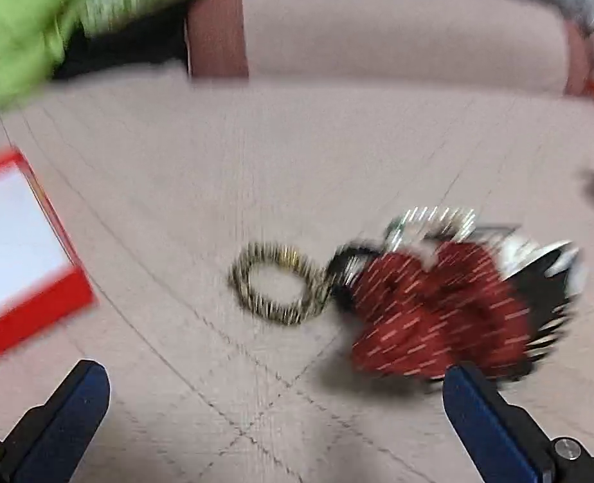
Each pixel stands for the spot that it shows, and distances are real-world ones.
distance from pixel column 141, row 398 to pixel column 186, row 320 = 54 millimetres.
camera depth of pixel column 94, row 172 = 343 millimetres.
farther item, pixel column 71, row 417 vs pixel column 242, row 158 = Pixel column 242, row 158.
pixel column 141, row 398 depth from viewpoint = 169 millimetres.
